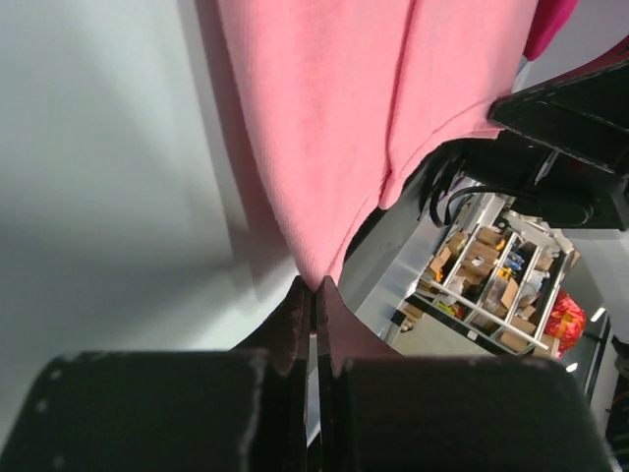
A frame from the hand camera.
pixel (79, 233) depth from viewpoint = 2.9 in
direct distance pixel (585, 77)–pixel (331, 340) = 9.4 in
pixel (526, 85) camera distance = 23.9 in
range to pixel (586, 201) = 12.5 in
spatial distance pixel (79, 233) to pixel (586, 201) = 14.4 in
pixel (585, 77)-pixel (110, 123) closer to camera = pixel (110, 123)
additional distance pixel (300, 270) beyond pixel (331, 340) = 2.2 in
pixel (526, 85) ↔ pixel (300, 270) distance = 24.8 in
